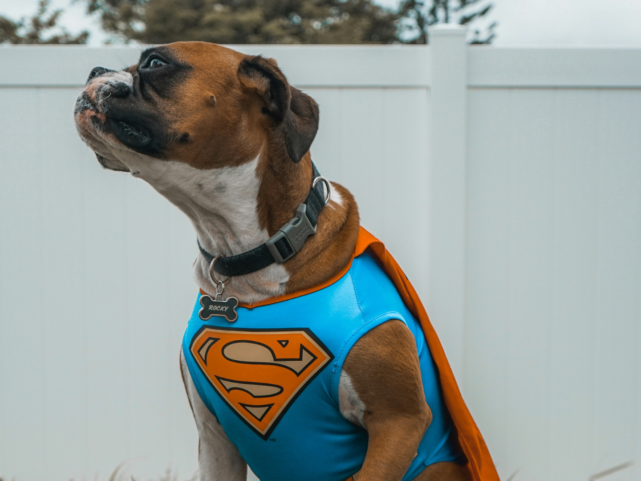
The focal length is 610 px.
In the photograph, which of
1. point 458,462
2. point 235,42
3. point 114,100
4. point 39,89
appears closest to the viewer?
point 114,100

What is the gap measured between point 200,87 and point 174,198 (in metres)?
0.34

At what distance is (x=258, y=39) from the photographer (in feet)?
60.8

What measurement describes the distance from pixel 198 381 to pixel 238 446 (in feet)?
0.80

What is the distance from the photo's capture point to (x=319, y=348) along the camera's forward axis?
5.38ft

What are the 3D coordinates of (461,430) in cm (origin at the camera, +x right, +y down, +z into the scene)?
(44, 59, 193)

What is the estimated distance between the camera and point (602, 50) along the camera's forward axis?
3252 mm

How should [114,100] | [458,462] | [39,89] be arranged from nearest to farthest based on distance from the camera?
[114,100], [458,462], [39,89]

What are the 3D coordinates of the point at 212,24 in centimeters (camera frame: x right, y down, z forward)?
(-323, -648, 1828)

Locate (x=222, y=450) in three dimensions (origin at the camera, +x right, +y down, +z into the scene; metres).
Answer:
(-0.32, 0.67, 1.96)

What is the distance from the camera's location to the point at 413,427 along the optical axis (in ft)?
5.61

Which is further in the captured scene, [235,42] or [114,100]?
[235,42]

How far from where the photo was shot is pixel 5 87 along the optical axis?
317 centimetres

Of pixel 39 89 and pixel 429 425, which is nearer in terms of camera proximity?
pixel 429 425

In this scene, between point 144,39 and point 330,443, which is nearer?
point 330,443

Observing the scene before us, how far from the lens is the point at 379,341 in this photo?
1.68m

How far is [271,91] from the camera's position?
5.72ft

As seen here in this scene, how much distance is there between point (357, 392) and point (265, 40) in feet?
59.6

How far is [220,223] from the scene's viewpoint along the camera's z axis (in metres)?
1.77

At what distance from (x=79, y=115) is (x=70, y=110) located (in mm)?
1744

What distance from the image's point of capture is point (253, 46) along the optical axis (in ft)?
10.3

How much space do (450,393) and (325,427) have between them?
1.43 feet

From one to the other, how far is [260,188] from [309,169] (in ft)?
0.63
